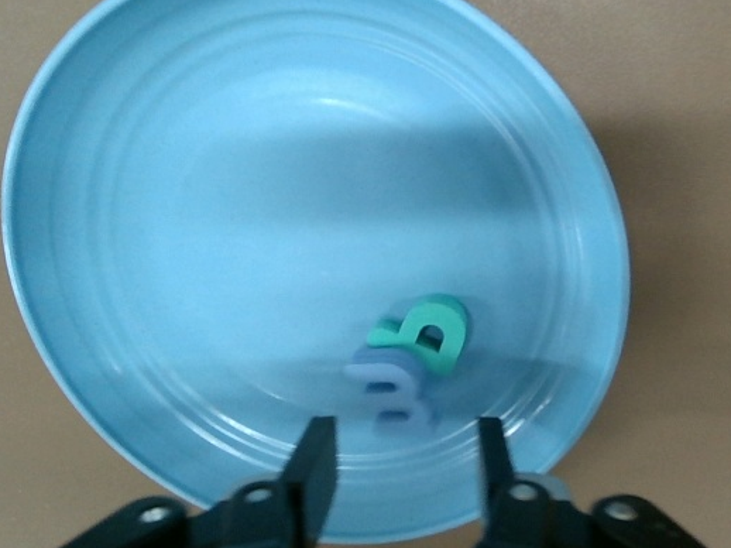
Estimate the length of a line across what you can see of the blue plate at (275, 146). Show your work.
Real size ≈ 19.1 cm
Edges: (8, 155), (622, 326)
Apparent size = √((622 − 8)² + (326 − 155)²) = 637 px
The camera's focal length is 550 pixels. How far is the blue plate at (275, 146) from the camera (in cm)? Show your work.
Depth = focal length × real size ÷ apparent size = 550 × 19.1 ÷ 637 = 16.5 cm
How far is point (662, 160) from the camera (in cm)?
17.0
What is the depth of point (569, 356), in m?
0.177
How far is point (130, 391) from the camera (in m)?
0.200
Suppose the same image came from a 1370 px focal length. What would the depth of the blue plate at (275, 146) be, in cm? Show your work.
Depth = focal length × real size ÷ apparent size = 1370 × 19.1 ÷ 637 = 41.1 cm
